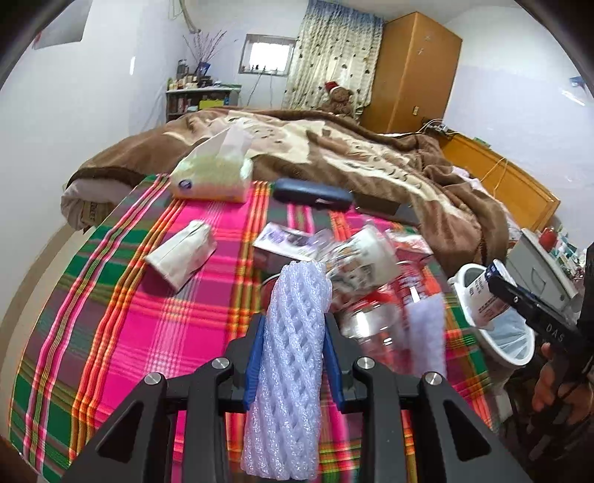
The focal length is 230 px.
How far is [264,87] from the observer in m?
2.032

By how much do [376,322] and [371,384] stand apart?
12.0 cm

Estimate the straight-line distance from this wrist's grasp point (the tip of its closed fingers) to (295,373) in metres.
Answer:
0.052

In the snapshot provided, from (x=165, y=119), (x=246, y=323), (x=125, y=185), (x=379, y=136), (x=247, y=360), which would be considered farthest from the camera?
(x=165, y=119)

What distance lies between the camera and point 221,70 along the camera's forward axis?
1.811m

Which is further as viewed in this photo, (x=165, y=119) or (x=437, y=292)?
(x=165, y=119)

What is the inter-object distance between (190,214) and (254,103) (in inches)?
98.55

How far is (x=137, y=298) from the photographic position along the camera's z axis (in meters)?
0.205

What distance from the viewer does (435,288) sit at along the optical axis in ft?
1.002

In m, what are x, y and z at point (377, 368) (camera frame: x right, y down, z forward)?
(0.029, 0.038, 0.071)

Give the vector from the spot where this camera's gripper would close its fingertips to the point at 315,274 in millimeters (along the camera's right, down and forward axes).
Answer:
(12, -27, 2)

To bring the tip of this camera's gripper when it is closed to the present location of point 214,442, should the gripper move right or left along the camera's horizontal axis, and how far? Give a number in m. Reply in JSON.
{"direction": "left", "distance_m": 0.020}

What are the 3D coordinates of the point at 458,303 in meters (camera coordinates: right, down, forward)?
(0.260, 0.068, 0.291)

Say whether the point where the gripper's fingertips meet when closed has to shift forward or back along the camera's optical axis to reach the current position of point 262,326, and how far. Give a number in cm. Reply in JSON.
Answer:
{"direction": "back", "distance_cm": 2.4}

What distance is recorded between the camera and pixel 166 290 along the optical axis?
223 mm

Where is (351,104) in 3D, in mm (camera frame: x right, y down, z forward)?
(645, -1772, 2096)

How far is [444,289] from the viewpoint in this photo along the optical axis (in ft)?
1.010

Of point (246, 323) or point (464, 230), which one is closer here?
point (246, 323)

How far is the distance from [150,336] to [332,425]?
185 mm

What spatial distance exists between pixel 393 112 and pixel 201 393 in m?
2.246

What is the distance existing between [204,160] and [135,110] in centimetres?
179.8

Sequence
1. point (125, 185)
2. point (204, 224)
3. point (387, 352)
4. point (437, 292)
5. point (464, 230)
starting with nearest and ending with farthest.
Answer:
point (387, 352) < point (204, 224) < point (437, 292) < point (125, 185) < point (464, 230)

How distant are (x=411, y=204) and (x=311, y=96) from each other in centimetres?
219.4

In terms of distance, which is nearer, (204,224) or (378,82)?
(204,224)

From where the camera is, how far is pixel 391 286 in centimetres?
21.3

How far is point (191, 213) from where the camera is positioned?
335 mm

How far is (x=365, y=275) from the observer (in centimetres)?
19.0
